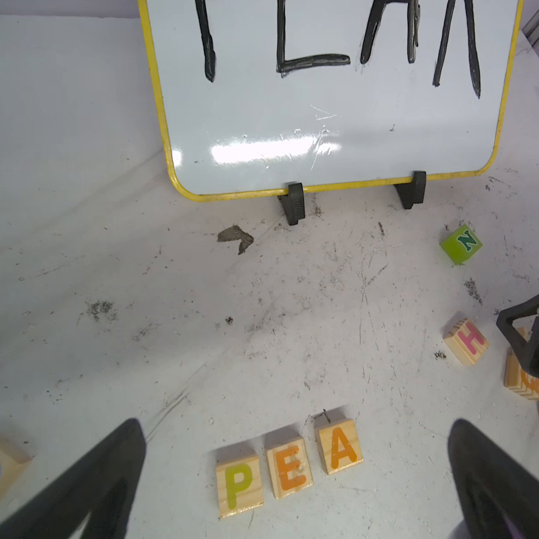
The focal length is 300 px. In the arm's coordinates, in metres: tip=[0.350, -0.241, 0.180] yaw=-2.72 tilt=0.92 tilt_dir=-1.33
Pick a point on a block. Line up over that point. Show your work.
Block: at (339, 444)
Where the gripper would land: (254, 422)
Error right in the picture ≈ 0.065 m
Error up in the picture ≈ -0.015 m
Picture right, in the arm's axes = (cos(yaw), sin(yaw)) = (cos(-2.72), sin(-2.72)) = (-0.912, -0.409)
Picture up, in the arm's axes = (-sin(yaw), cos(yaw)) = (0.409, -0.912)
Move = error right · picture right + error up · picture up = 0.065 · (-0.912, -0.409) + (-0.015) · (0.409, -0.912) = (-0.065, -0.013) m
Target = tip + move = (0.350, -0.241) + (-0.065, -0.013) = (0.285, -0.254) m
Length of the move = √((-0.065)² + (-0.013)²) = 0.066 m
Lined up before moving (within 0.02 m)? 0.066 ≥ 0.02, so no
